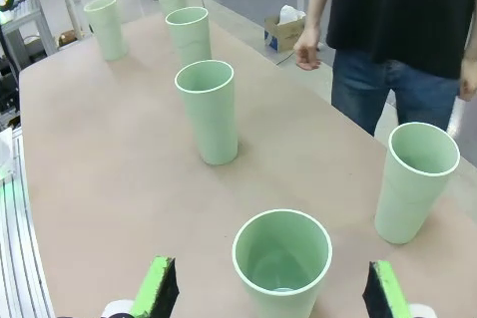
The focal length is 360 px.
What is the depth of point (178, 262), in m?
0.484
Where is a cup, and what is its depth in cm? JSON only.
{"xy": [279, 271], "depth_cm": 38.1}
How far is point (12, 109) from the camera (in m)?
2.313
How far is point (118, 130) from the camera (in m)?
0.701
